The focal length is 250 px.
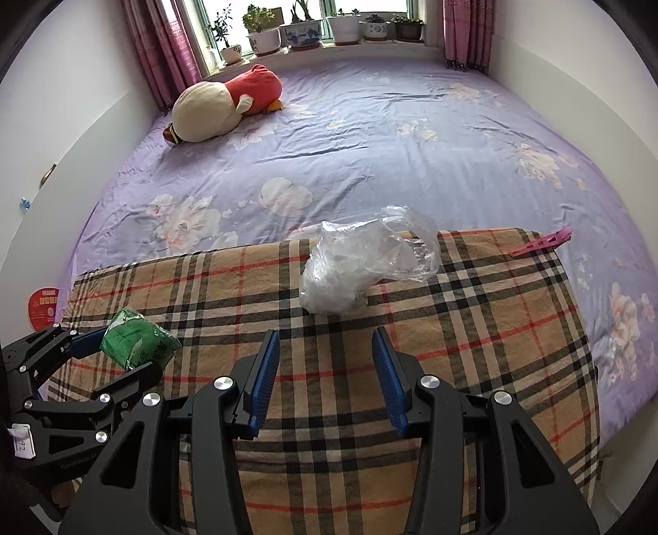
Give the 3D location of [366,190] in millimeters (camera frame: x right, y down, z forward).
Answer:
(91, -189, 573)

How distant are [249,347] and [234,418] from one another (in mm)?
96

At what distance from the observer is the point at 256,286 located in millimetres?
180

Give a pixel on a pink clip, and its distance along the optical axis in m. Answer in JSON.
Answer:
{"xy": [542, 244], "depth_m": 0.163}

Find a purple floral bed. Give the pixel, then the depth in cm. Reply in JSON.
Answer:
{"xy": [350, 144], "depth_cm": 68.7}

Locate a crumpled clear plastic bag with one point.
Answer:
[360,266]

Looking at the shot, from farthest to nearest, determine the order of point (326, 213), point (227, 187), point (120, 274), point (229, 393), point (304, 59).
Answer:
point (304, 59)
point (227, 187)
point (326, 213)
point (120, 274)
point (229, 393)

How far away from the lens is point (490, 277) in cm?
15.6

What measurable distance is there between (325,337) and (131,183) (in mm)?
1132

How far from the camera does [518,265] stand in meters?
0.157

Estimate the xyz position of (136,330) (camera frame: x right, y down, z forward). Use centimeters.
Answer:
(-13.2, 4.1, 13.4)

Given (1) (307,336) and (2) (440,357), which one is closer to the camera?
(2) (440,357)

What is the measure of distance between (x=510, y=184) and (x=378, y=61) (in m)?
1.167

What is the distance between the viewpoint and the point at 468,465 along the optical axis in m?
0.095

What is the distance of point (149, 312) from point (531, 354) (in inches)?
11.82

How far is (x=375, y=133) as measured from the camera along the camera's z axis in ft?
2.324

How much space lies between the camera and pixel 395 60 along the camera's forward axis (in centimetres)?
109.6

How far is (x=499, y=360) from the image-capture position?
0.125 metres

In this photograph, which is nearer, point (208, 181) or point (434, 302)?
point (434, 302)

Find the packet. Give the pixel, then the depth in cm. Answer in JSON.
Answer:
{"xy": [137, 339], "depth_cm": 13.0}

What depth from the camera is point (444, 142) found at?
661 millimetres
